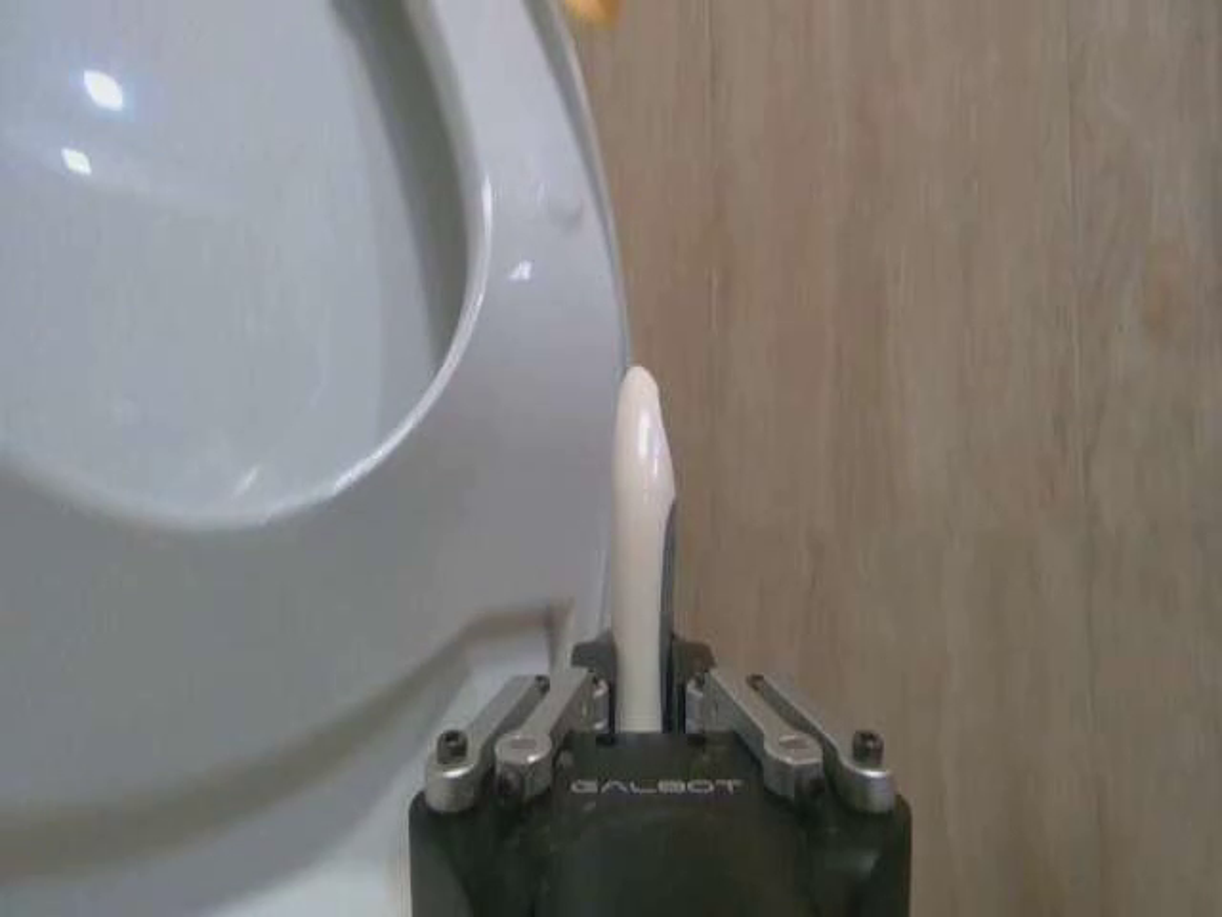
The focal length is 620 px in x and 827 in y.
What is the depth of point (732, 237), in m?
0.643
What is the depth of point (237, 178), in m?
0.280
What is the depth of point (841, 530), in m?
0.557
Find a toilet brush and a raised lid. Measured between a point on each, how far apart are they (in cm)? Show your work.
Toilet brush: pixel (646, 535), depth ≈ 18.2 cm
Raised lid: pixel (191, 289), depth ≈ 26.2 cm
Offset across the image ≈ 20.2 cm
Depth offset = 26.2 − 18.2 = 8.0 cm
Distance = √(offset across the image² + depth offset²) = √(20.2² + 8.0²) = 21.7 cm
